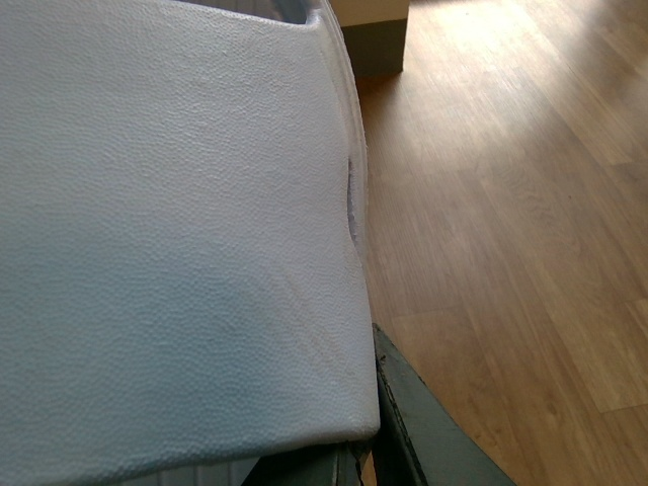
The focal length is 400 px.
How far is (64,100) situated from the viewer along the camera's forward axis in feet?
0.203

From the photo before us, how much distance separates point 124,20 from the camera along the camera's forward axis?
67 mm

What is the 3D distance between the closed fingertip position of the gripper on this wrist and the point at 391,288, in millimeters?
488

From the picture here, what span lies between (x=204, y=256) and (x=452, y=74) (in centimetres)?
94.5

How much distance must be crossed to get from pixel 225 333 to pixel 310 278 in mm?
17

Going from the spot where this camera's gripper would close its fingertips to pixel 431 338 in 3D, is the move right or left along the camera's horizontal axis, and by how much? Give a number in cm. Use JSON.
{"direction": "right", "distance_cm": 13.4}

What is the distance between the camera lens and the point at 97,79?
0.064 m

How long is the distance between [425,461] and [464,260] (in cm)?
57.5

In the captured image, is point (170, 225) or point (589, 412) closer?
point (170, 225)

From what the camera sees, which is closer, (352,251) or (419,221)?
(352,251)

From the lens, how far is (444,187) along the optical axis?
2.258 ft

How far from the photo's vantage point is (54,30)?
0.064 meters

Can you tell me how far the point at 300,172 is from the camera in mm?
73

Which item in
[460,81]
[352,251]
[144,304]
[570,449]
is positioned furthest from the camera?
[460,81]

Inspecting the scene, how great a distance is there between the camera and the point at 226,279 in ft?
0.201

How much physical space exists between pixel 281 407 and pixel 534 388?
52.3cm

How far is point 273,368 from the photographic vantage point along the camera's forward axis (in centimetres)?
6.2

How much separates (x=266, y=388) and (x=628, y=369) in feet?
1.960

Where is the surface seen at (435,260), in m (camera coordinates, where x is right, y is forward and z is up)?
(0.167, 0.603, -0.019)

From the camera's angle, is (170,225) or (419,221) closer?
(170,225)

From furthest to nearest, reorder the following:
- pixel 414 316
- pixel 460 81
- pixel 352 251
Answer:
1. pixel 460 81
2. pixel 414 316
3. pixel 352 251

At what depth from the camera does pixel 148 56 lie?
0.218 ft

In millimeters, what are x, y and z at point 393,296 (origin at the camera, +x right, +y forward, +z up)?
(97, 571, -68)

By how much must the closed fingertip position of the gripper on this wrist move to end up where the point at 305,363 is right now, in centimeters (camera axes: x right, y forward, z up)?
(-1.1, -3.6, 0.4)

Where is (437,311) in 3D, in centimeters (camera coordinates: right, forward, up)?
(15.6, 55.4, -8.7)

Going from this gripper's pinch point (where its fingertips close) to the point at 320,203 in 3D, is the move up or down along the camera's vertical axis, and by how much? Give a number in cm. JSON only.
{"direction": "up", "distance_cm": 3.1}

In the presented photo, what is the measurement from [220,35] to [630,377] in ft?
2.000
